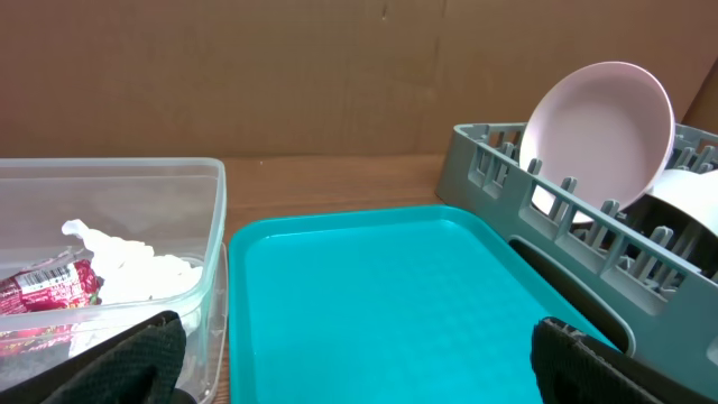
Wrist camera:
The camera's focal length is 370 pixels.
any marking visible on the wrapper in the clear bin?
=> Yes, there's a barcode on a white patch.
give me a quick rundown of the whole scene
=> An empty turquoise tray sits on a brown wood-look surface between a clear plastic bin on the left and a grey dish rack on the right. The bin holds a red wrapper and some crumpled white material, and the rack holds a pink dish and a white one. Two dark gripper fingers show at the bottom edge.
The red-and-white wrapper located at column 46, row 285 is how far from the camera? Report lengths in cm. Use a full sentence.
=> The photo places the red-and-white wrapper located at column 46, row 285 at a depth of 26.4 cm.
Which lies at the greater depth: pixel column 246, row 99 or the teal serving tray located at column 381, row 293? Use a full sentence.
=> Out of pixel column 246, row 99 and the teal serving tray located at column 381, row 293, the one further from the camera is pixel column 246, row 99.
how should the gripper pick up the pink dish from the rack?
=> Grip it gently by its exposed upper rim and lift it straight up clear of the rack's prongs.
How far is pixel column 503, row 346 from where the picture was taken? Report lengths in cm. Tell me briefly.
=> Pixel column 503, row 346 is at a depth of 30.4 cm.
